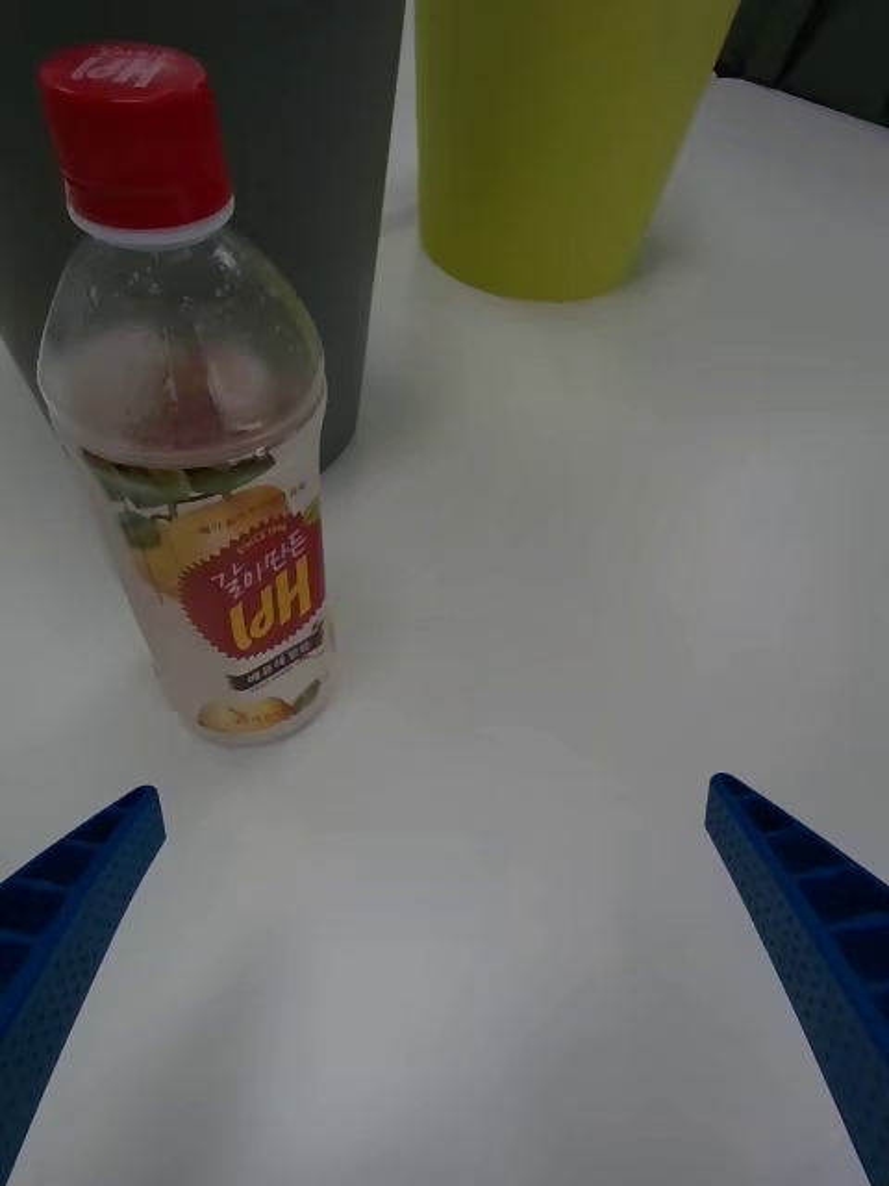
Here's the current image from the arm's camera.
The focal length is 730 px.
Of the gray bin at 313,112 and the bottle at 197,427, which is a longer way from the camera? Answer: My answer is the gray bin.
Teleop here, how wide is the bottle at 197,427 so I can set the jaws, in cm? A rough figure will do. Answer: Around 7 cm across.
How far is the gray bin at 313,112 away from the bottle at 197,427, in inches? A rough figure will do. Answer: Estimated: 5 in.
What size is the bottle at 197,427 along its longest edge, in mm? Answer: My estimate is 205 mm.
